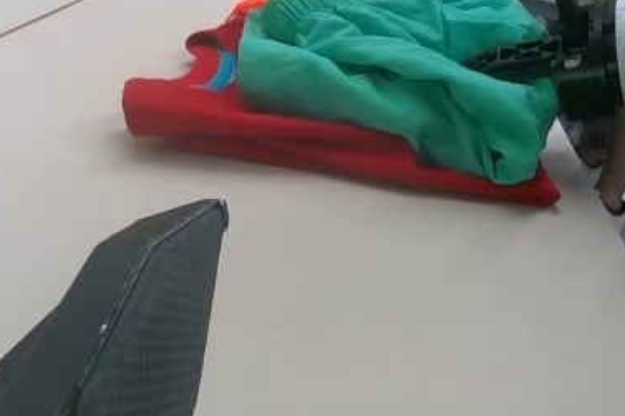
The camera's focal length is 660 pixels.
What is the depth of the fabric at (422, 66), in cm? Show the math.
Real span ≈ 18.9 cm
Edges: (253, 16), (556, 106)
Apparent span = √((556 - 253)² + (106 - 16)²) = 316 px
Distance = focal length × real span / apparent span = 660 × 18.9 / 316 = 39.5 cm
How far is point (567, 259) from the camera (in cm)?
31.1
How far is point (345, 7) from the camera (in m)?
0.407
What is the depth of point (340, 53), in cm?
36.4
